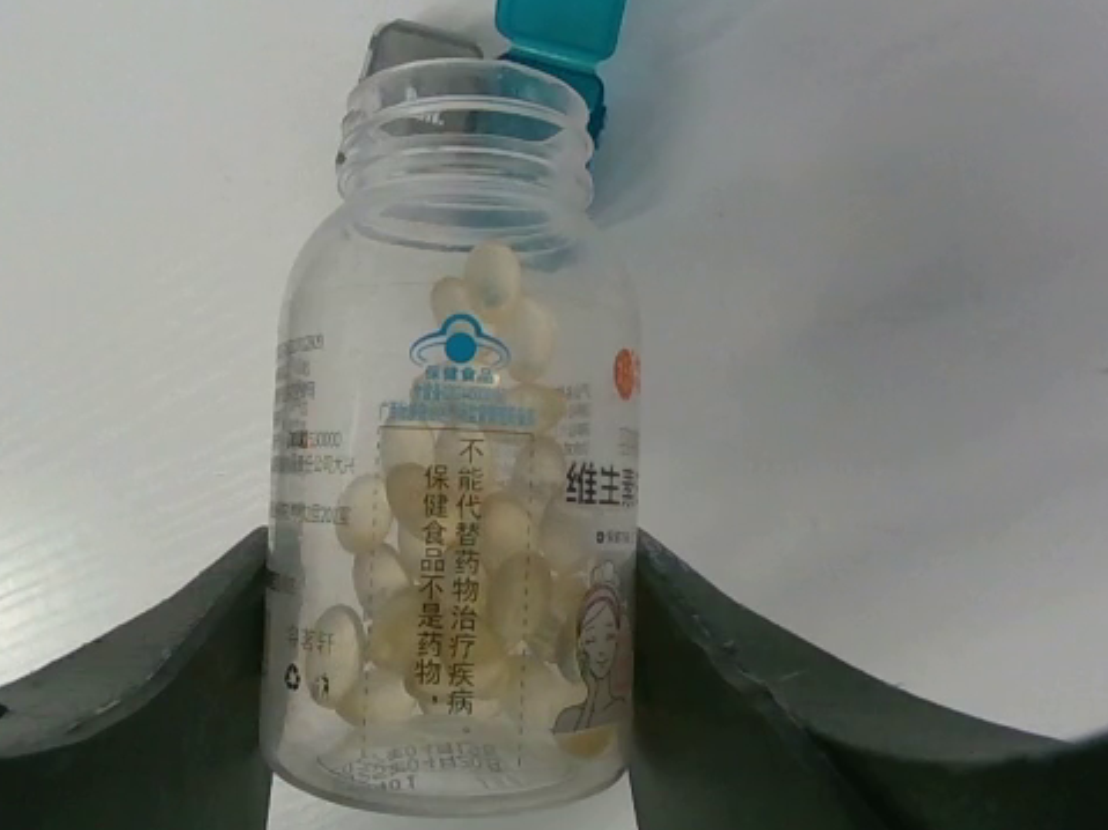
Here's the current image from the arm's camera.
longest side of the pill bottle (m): 0.092
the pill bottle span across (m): 0.048
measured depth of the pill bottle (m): 0.106
